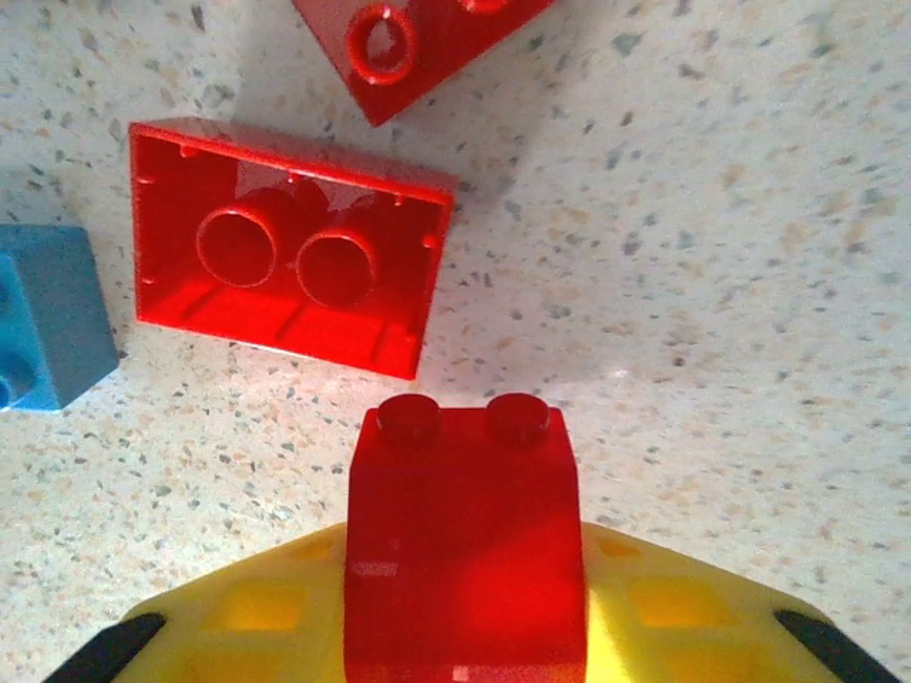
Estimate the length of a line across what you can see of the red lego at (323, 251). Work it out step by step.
True size ≈ 4.7 cm
Endpoints: (134, 210), (435, 276)
Size in pixels = sqrt((435 - 134)^2 + (276 - 210)^2) = 308 px
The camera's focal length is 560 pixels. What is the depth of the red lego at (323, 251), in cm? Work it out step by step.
Depth = focal length * true size / size in pixels = 560 * 4.7 / 308 = 8.5 cm
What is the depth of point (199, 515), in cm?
14.0
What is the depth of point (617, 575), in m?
0.07
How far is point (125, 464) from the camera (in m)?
0.13
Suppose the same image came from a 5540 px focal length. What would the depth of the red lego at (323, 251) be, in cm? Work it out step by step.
Depth = focal length * true size / size in pixels = 5540 * 4.7 / 308 = 84.5 cm
